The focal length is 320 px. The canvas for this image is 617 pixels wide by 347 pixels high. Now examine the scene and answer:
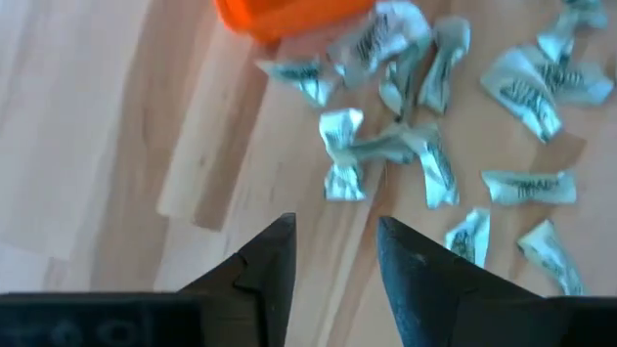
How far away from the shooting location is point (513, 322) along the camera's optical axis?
0.044 meters

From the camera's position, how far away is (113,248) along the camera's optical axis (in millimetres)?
200

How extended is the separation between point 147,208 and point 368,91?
0.158 m

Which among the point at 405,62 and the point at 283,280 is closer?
the point at 283,280

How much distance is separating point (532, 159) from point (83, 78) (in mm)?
291

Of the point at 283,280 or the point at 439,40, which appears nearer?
the point at 283,280

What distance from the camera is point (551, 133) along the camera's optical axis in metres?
0.192

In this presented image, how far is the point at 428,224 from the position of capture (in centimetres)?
20.2

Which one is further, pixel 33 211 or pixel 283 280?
pixel 33 211

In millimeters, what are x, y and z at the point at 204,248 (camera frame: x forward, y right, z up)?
(201, -66, -48)

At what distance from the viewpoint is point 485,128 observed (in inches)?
7.92

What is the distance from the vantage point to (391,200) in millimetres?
202

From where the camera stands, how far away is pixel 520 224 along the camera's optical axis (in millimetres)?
202

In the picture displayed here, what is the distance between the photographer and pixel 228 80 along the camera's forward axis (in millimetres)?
200

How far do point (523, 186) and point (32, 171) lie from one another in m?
0.309

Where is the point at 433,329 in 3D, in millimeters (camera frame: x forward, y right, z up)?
(67, 27, -34)

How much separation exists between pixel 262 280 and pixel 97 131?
0.191m

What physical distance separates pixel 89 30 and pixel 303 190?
0.168 meters

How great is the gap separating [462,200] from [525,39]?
0.363 feet

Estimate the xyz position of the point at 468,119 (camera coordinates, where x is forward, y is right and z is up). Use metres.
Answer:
(0.201, 0.103, 0.034)

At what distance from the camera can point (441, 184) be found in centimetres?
19.4
